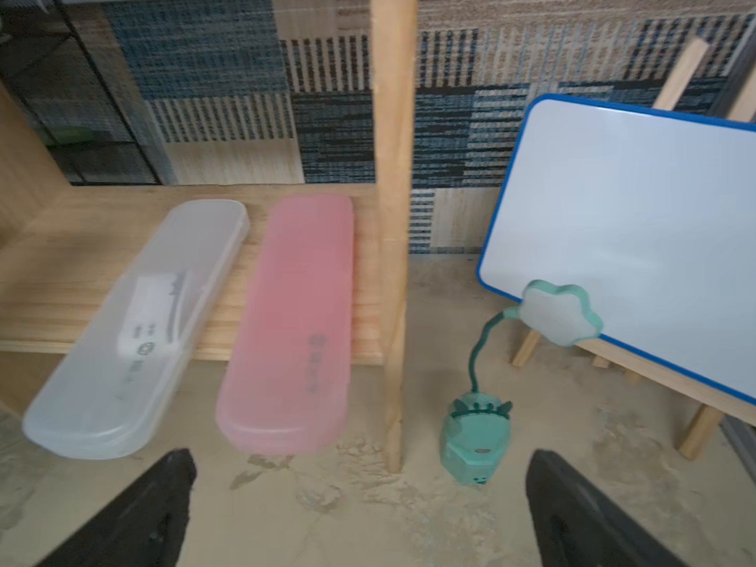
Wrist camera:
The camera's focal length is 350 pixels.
Is more or less of the teal toy found on the photo's left half than on its right half?
Answer:
less
Moving the teal toy the least distance sideways to touch a side border, which border, right or left, would it touch?
Answer:
right
